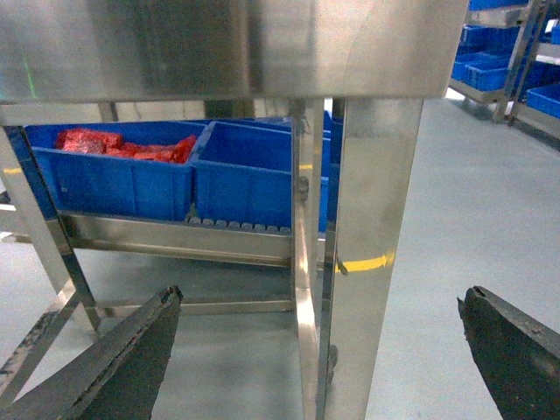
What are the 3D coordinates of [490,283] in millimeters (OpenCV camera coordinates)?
(693, 225, 1181)

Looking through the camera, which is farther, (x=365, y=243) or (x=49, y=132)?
(x=49, y=132)

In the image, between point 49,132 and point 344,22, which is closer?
point 344,22

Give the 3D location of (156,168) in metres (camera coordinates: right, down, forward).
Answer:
(-0.319, -0.121, 0.859)

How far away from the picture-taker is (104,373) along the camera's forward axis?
0.070m

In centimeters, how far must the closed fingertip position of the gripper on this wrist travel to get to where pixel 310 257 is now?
73.8

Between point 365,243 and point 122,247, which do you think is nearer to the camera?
point 365,243

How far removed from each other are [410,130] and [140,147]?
103.3 centimetres

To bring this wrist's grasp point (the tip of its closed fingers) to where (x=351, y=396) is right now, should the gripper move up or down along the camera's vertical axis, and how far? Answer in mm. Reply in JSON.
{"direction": "down", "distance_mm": 111}

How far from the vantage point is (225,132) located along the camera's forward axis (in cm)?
115.7

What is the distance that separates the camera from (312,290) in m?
0.869

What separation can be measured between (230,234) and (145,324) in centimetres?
84.1

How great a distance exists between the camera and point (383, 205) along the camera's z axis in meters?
0.189

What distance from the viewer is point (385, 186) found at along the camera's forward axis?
0.595 ft

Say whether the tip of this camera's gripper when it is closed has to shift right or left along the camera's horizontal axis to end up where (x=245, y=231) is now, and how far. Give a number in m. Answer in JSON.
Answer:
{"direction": "left", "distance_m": 0.116}

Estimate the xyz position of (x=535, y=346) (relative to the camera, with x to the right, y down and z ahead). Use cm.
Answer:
(5.2, 2.7, 7.3)

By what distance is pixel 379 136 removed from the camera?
0.164 metres

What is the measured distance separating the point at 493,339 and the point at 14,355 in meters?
0.883

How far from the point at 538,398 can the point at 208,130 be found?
1.062m

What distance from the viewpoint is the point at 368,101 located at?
6.14 inches

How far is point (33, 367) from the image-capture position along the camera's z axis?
708 mm

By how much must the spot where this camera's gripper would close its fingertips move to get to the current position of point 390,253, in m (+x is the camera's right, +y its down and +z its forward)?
(0.055, -0.001, 0.114)

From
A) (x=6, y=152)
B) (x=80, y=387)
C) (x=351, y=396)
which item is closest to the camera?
(x=80, y=387)

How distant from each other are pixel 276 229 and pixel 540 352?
0.896m

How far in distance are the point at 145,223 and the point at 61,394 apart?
88.2cm

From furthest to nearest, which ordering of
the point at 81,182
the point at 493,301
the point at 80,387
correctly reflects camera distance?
the point at 81,182, the point at 493,301, the point at 80,387

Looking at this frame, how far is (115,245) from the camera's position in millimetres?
926
